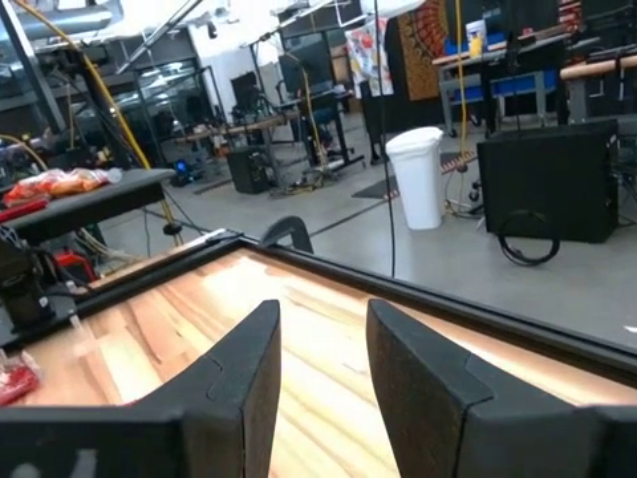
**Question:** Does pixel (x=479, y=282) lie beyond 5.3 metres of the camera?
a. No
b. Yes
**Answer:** a

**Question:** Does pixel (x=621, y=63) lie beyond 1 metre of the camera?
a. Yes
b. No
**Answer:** a

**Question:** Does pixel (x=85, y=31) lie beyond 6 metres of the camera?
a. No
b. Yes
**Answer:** a

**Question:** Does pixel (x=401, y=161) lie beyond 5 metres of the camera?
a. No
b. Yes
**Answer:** a

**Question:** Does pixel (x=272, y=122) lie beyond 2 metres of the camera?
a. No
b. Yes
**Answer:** b

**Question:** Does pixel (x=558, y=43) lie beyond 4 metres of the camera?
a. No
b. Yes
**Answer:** a

